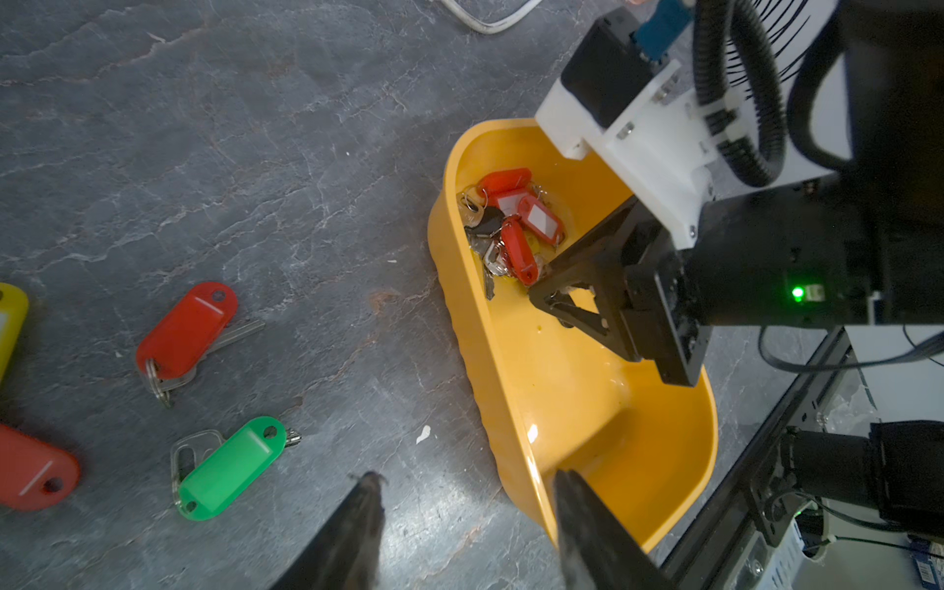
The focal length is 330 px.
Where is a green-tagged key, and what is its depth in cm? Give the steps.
Position in the image: (224, 474)
Endpoints: (216, 449), (249, 485)
Span in pixels = √((249 − 216)² + (485 − 449)²) = 49 px
Real span ≈ 2.2 cm
Depth = focal length × real span ÷ span in pixels = 330 × 2.2 ÷ 49 = 14.8 cm
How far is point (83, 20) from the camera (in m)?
0.167
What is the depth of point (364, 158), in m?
0.222
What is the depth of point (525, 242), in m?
0.256
